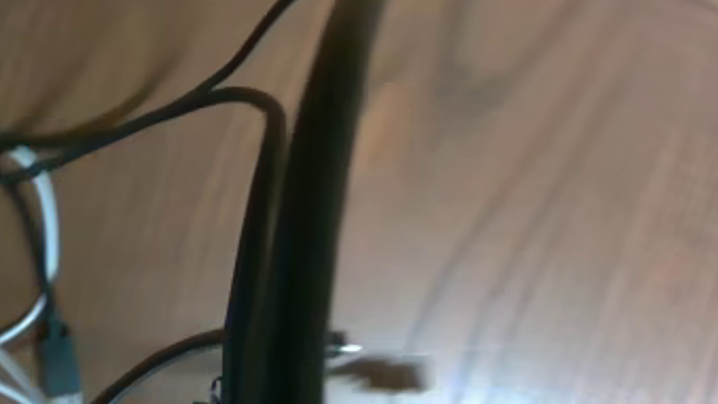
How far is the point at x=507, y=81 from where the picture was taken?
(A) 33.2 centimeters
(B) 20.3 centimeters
A
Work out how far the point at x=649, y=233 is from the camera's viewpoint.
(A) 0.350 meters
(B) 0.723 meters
A
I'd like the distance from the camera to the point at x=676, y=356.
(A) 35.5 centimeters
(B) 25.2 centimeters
A
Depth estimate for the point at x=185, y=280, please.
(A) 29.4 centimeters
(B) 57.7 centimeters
A
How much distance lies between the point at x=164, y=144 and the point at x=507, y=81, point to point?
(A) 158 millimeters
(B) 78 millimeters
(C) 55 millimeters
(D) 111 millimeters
A
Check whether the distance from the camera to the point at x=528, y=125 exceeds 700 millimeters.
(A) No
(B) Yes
A
